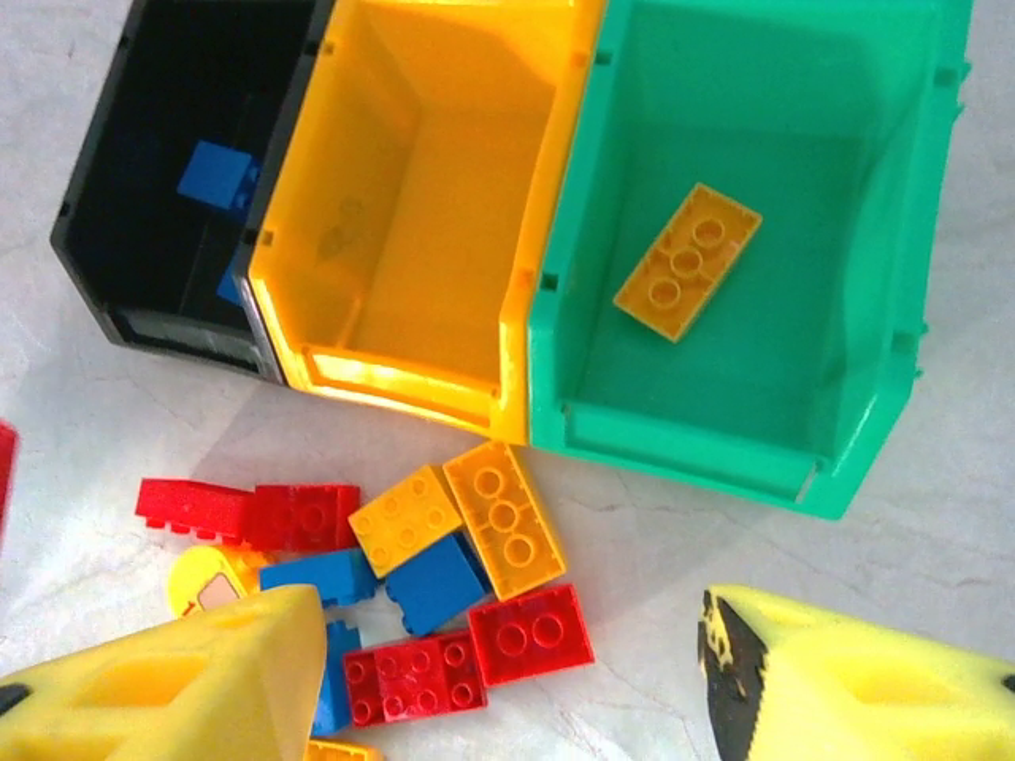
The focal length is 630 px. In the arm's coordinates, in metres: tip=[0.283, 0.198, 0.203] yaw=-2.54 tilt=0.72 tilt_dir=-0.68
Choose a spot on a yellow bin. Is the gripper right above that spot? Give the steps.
Yellow bin: at (397, 389)
Going straight down, the gripper lands at: (617, 556)
Offset right in the picture ≈ -0.089 m
Offset up in the picture ≈ 0.073 m
Picture right, in the arm's axes = (cos(yaw), sin(yaw)) = (cos(-2.54), sin(-2.54)) = (-0.824, -0.566)
Picture up, in the arm's axes = (-sin(yaw), cos(yaw)) = (0.566, -0.824)
Move = offset right × picture right + offset up × picture up = -0.089 × (-0.824, -0.566) + 0.073 × (0.566, -0.824) = (0.115, -0.010) m
Goal = tip + move = (0.283, 0.198) + (0.115, -0.010) = (0.398, 0.188) m
Length of the move = √(0.115² + (-0.010)²) = 0.115 m
Lined up (within 0.02 m)? 0.115 ≥ 0.02, so no
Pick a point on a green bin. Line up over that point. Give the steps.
Green bin: at (698, 451)
Going straight down, the gripper lands at: (617, 556)
Offset right in the picture ≈ 0.035 m
Offset up in the picture ≈ 0.040 m
Picture right, in the arm's axes = (cos(yaw), sin(yaw)) = (cos(-2.54), sin(-2.54)) = (-0.824, -0.566)
Picture up, in the arm's axes = (-sin(yaw), cos(yaw)) = (0.566, -0.824)
Move = offset right × picture right + offset up × picture up = 0.035 × (-0.824, -0.566) + 0.040 × (0.566, -0.824) = (-0.006, -0.053) m
Goal = tip + move = (0.283, 0.198) + (-0.006, -0.053) = (0.277, 0.145) m
Length of the move = √((-0.006)² + (-0.053)²) = 0.053 m
Lined up already (within 0.02 m)? 0.053 ≥ 0.02, so no
